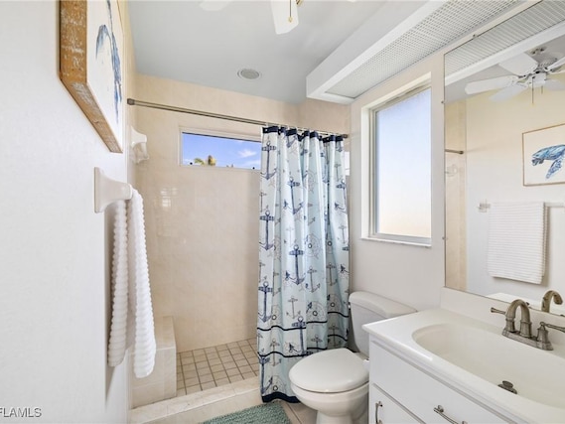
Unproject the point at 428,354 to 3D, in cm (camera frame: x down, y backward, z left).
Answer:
(53, -98, -54)

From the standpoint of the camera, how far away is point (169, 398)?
1.85 meters

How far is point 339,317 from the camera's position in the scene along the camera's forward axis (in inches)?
86.1

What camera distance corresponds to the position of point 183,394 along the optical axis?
6.26 ft

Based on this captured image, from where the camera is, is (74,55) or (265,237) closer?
(74,55)

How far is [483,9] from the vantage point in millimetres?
1209

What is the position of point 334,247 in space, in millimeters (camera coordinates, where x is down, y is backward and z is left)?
(291, -2182, -422)

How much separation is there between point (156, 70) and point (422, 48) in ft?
6.86

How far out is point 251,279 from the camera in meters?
2.83

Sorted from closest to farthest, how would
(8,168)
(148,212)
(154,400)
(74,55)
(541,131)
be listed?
(8,168)
(74,55)
(541,131)
(154,400)
(148,212)

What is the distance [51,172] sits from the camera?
1.40ft

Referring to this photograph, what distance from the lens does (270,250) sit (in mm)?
1916

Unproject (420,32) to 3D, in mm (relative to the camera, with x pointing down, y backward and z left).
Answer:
(-923, -1367, -710)

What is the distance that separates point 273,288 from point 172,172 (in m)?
1.46

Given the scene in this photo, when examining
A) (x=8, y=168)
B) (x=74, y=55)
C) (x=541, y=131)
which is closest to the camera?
(x=8, y=168)

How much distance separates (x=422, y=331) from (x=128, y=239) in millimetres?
1256

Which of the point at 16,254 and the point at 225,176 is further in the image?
the point at 225,176

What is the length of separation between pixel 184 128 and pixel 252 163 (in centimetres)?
74

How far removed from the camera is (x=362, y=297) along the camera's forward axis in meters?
1.85

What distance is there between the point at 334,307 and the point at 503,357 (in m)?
1.27

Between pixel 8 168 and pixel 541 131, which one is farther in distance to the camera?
pixel 541 131

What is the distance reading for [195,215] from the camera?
2.62 meters

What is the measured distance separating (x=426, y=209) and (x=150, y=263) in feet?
7.50
